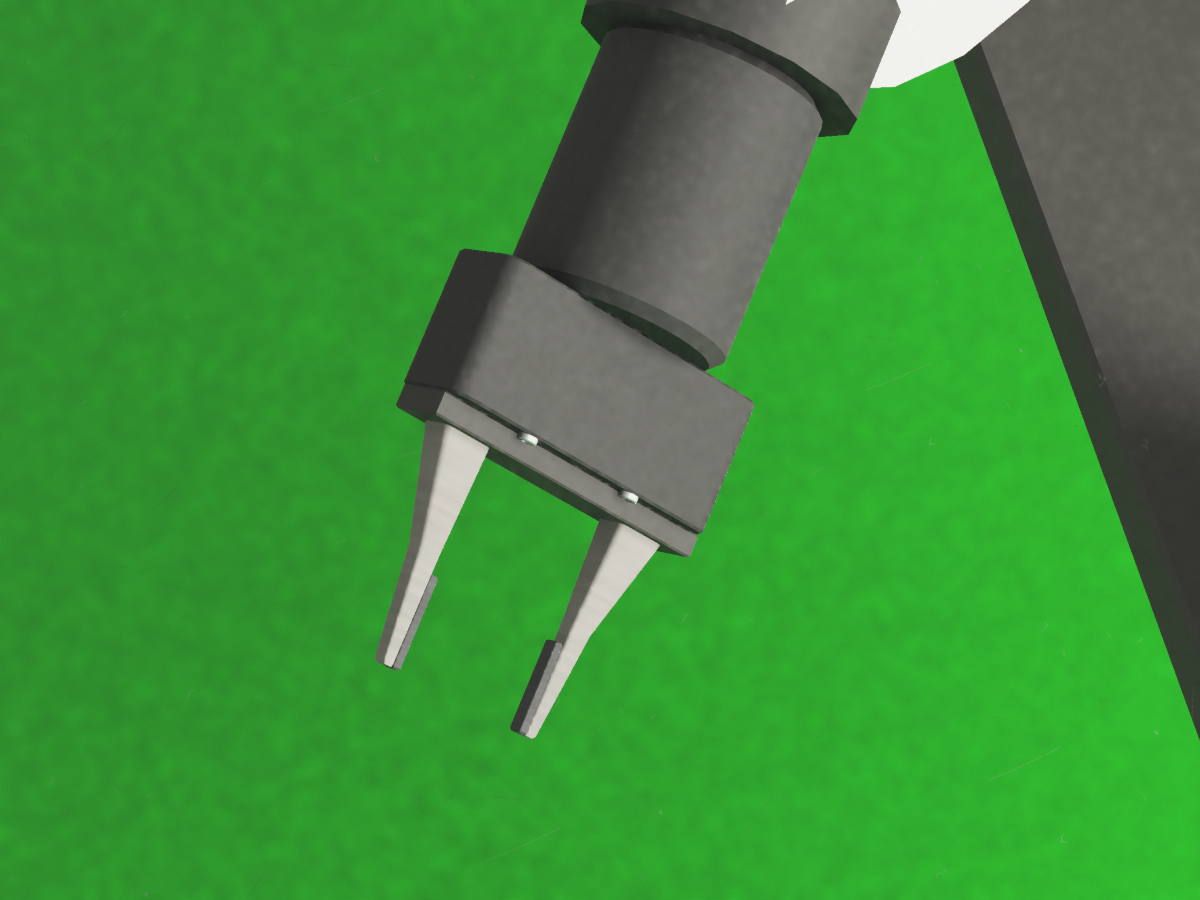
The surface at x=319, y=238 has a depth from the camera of 2.6 m.
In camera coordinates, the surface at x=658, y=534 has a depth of 0.9 m.
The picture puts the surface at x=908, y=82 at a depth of 2.7 m.
